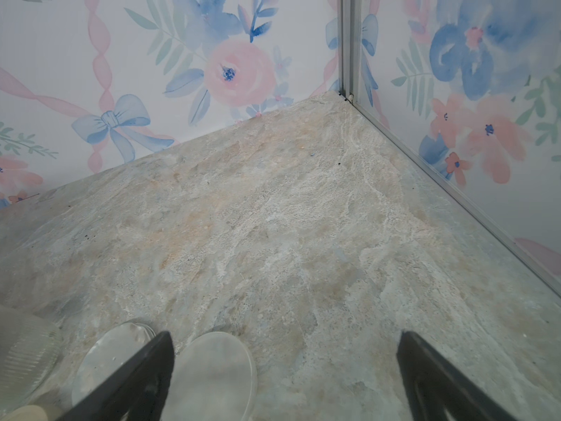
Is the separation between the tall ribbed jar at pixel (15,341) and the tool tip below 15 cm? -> No.
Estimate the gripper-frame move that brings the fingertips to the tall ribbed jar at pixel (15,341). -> 27.8 cm to the left, 12.6 cm down, 9.1 cm forward.
